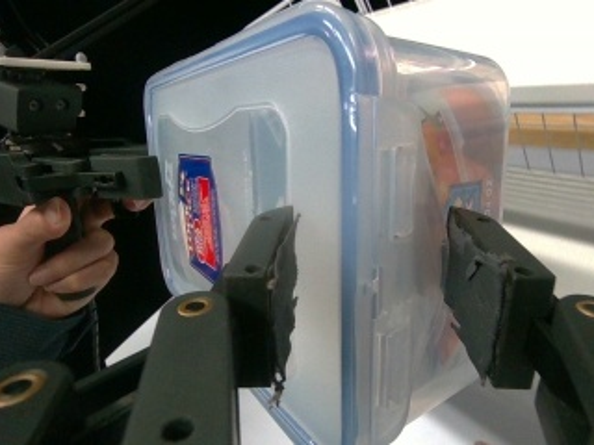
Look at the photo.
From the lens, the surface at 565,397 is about 63 mm away.
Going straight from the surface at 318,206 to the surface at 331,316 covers 29 mm.
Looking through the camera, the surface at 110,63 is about 1025 mm away.
